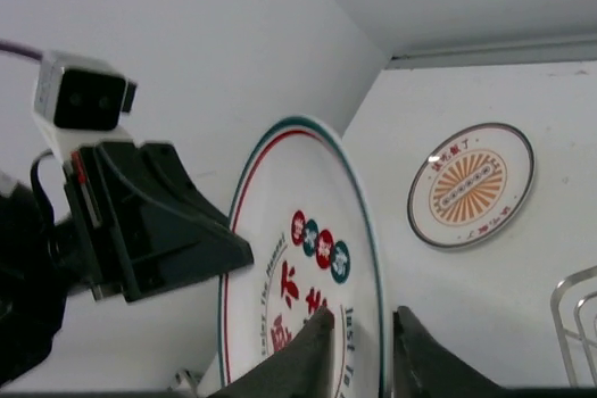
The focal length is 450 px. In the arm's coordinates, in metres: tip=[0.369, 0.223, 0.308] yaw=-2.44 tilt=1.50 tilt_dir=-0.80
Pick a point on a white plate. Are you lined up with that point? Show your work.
White plate: pixel (298, 208)
Where the gripper would land if lowered vertically: (370, 320)
Error right in the image ≈ -0.039 m
Error up in the image ≈ 0.070 m
Image right, in the arm's axes = (cos(yaw), sin(yaw)) = (cos(-2.44), sin(-2.44)) = (-0.764, -0.645)
Image up, in the arm's axes = (-sin(yaw), cos(yaw)) = (0.645, -0.764)
Move = error right · image right + error up · image up = -0.039 · (-0.764, -0.645) + 0.070 · (0.645, -0.764) = (0.075, -0.028) m
Target = tip + move = (0.369, 0.223) + (0.075, -0.028) = (0.444, 0.195) m
Distance to move = √(0.075² + (-0.028)²) = 0.080 m
Lined up (within 0.02 m)? 0.080 ≥ 0.02, so no
